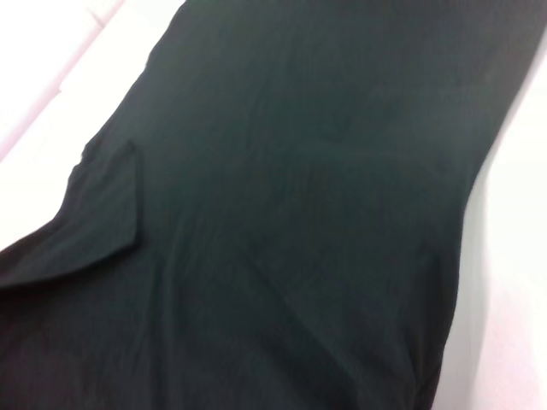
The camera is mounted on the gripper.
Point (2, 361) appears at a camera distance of 17.5 in.
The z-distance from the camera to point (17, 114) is 35.4 in.
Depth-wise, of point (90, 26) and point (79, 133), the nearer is point (79, 133).
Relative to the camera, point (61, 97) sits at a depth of 34.0 in.
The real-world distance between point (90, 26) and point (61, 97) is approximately 7.9 in.
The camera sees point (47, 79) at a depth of 36.7 in.
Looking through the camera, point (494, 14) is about 14.5 in away.
